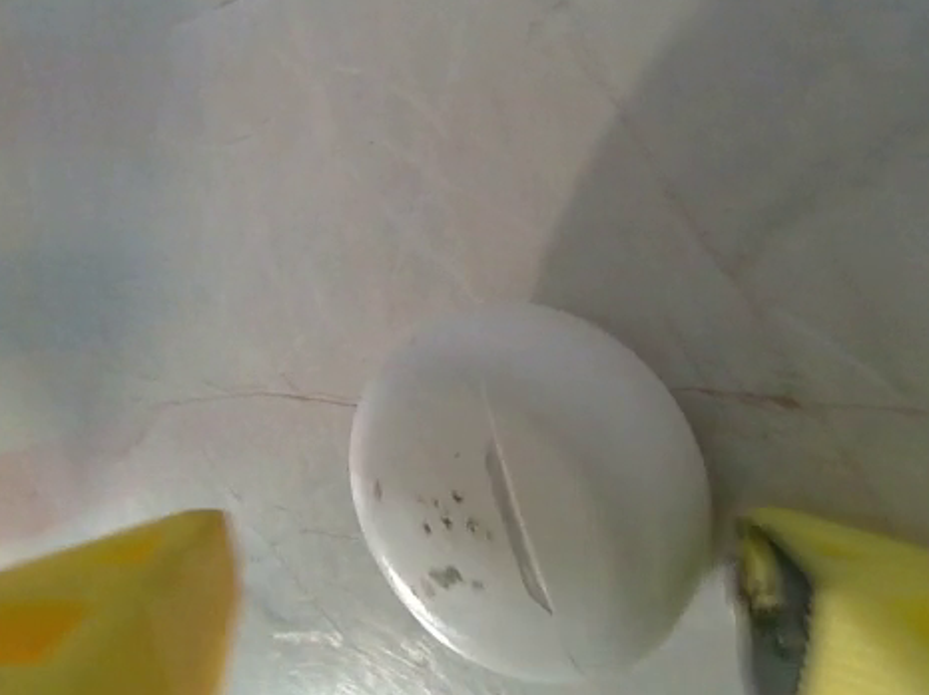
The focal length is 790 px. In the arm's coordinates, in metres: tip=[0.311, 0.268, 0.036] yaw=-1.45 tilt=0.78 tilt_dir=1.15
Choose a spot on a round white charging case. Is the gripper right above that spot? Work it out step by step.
Round white charging case: pixel (531, 480)
Spot straight below the gripper: (483, 550)
Offset right in the image ~ 0.008 m
Offset up in the image ~ 0.011 m
Image right, in the arm's axes = (cos(yaw), sin(yaw)) = (cos(-1.45), sin(-1.45)) = (0.121, -0.993)
Image up, in the arm's axes = (-sin(yaw), cos(yaw)) = (0.993, 0.121)
Move = offset right * image right + offset up * image up = 0.008 * (0.121, -0.993) + 0.011 * (0.993, 0.121) = (0.012, -0.007) m
Target = tip + move = (0.311, 0.268) + (0.012, -0.007) = (0.323, 0.261) m
Distance to move = sqrt(0.012**2 + (-0.007)**2) = 0.014 m
Lined up (within 0.02 m)? 0.014 < 0.02, so yes
